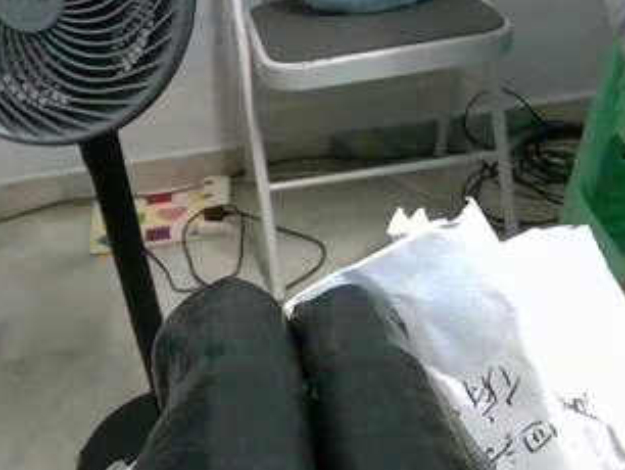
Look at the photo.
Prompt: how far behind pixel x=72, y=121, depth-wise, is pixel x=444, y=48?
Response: 52.4 centimetres

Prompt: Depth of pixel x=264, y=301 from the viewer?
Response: 9.1 centimetres

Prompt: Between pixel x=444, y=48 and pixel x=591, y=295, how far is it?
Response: 113.7 centimetres

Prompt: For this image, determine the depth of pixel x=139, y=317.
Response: 91.2 centimetres

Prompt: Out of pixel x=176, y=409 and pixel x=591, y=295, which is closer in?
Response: pixel x=176, y=409

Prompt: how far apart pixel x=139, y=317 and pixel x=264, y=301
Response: 84.8 centimetres

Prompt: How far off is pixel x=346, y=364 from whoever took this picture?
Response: 8.0 centimetres

